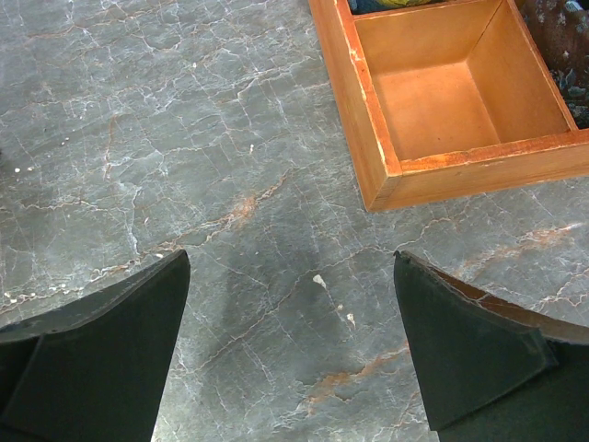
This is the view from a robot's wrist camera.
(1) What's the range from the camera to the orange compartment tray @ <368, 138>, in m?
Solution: ~0.17 m
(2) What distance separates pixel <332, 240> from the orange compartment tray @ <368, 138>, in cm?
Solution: ~6 cm
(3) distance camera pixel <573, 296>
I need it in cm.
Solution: ~18 cm
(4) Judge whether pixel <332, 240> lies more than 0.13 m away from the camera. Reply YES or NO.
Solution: YES
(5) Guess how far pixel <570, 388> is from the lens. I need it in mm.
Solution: ~56 mm
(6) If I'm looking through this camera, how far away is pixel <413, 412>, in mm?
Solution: ~167 mm
